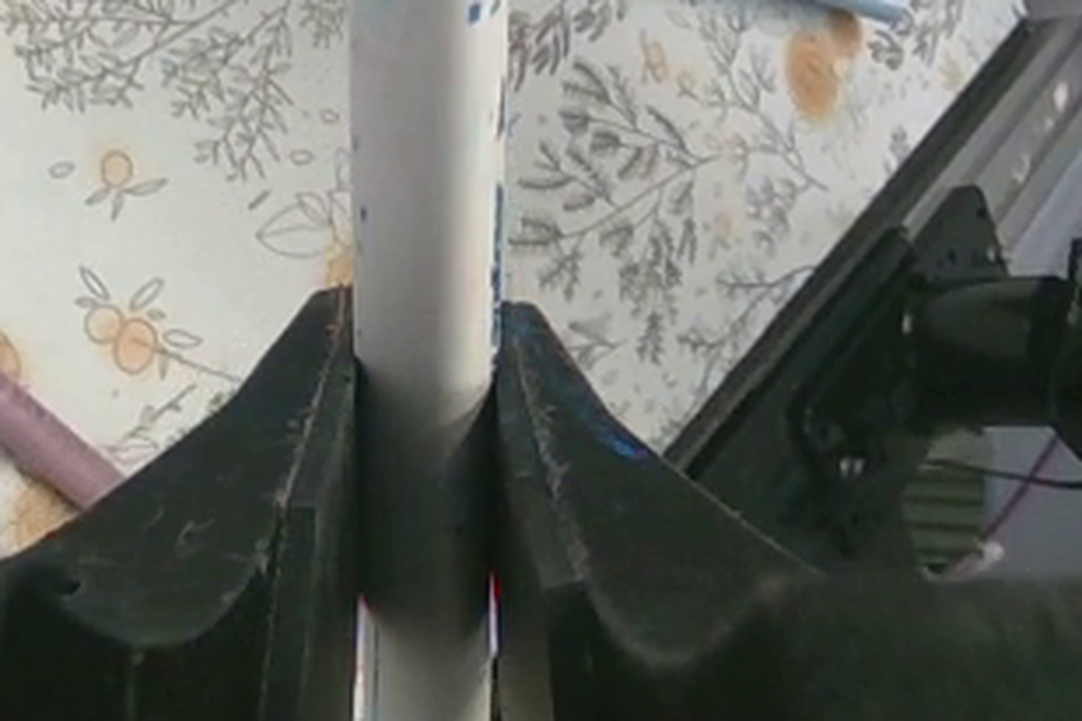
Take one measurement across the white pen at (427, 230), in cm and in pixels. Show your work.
Real size ≈ 1.1 cm
Endpoints: (355, 228), (495, 232)
Size in pixels = √((495 - 355)² + (232 - 228)²) = 140 px
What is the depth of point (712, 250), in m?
0.498
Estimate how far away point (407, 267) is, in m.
0.110
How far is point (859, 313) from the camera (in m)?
0.552
